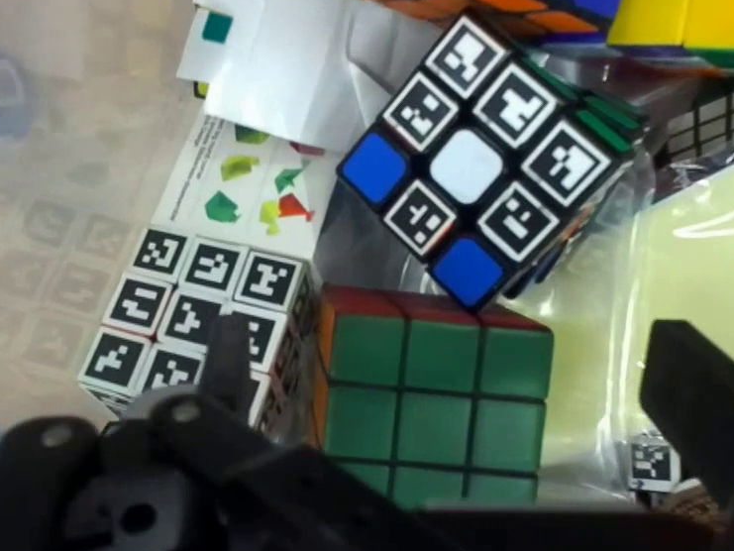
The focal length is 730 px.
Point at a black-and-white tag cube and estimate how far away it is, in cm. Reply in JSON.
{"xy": [566, 164], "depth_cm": 16.9}
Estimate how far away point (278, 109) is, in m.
0.209
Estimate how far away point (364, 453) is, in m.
0.178
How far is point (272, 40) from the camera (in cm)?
20.1
